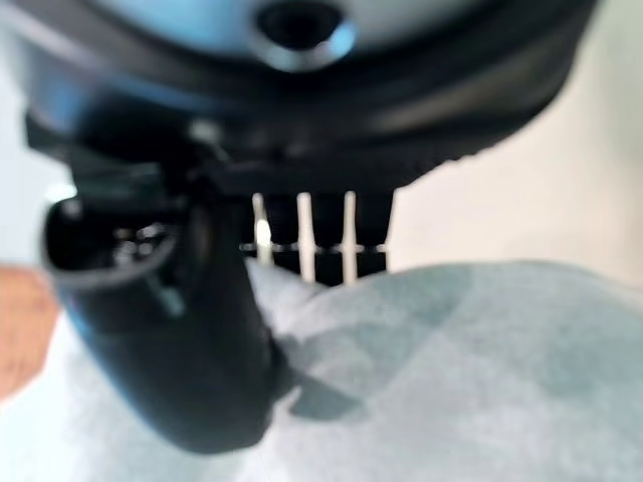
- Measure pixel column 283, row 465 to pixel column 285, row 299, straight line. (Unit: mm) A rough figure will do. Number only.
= 50
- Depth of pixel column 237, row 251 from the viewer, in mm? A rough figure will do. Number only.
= 76
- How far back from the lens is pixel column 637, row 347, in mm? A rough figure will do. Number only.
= 86
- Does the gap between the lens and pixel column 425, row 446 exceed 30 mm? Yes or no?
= yes
